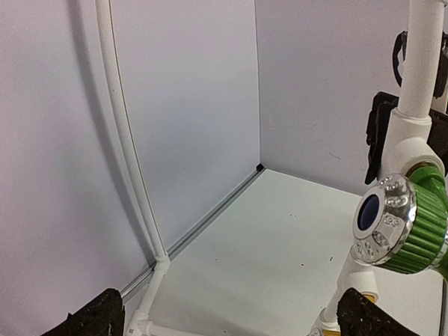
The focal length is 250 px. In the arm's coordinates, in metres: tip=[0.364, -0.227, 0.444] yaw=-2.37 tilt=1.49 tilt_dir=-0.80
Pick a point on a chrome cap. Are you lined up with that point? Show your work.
Chrome cap: pixel (393, 190)
Where the gripper would land, going straight down: below the picture
Error right in the picture ≈ 0.092 m
Error up in the picture ≈ 0.049 m
Picture right, in the arm's axes = (cos(yaw), sin(yaw)) = (cos(-2.37), sin(-2.37)) = (-0.717, -0.697)
Picture up, in the arm's axes = (-sin(yaw), cos(yaw)) = (0.697, -0.717)
Move = error right · picture right + error up · picture up = 0.092 · (-0.717, -0.697) + 0.049 · (0.697, -0.717) = (-0.032, -0.099) m
Goal = tip + move = (0.364, -0.227) + (-0.032, -0.099) = (0.332, -0.326) m
Distance to move = √((-0.032)² + (-0.099)²) = 0.104 m
Lined up (within 0.02 m)? 0.104 ≥ 0.02, so no
